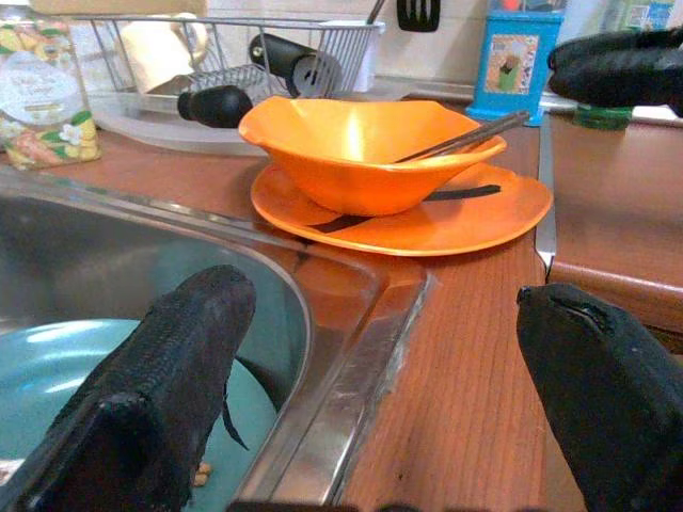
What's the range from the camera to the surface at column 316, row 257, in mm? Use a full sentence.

The camera sees the surface at column 316, row 257 at a depth of 272 millimetres.

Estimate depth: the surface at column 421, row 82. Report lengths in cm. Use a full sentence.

Relative to the camera, the surface at column 421, row 82 sits at a depth of 79.2 centimetres.

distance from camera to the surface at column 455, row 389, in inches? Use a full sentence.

Relative to the camera, the surface at column 455, row 389 sits at a depth of 7.5 inches.

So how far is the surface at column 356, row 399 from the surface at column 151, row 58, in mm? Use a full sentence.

As the crow flies, the surface at column 356, row 399 to the surface at column 151, row 58 is 486 millimetres.

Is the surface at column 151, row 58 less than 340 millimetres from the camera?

Nope

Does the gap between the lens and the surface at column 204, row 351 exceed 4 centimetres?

Yep

